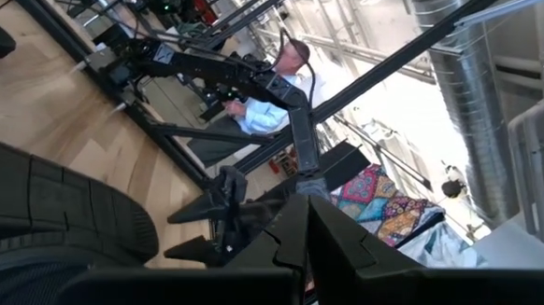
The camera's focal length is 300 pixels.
(1) What is the distance between the camera and the spot at [507, 113] in feet?
Solution: 9.2 ft
(2) Relative to the spot at [252, 233], how far back does the spot at [504, 62] sit in feet?
Solution: 6.9 ft
(3) please estimate depth for the spot at [464, 17]
(in feet)
Solution: 2.5 ft
(4) How far back from the lens is the spot at [529, 236] in feet?
Solution: 8.3 ft
(5) I need to know if the spot at [510, 134] is closer than 3 ft to the camera. Answer yes or no.
Solution: no
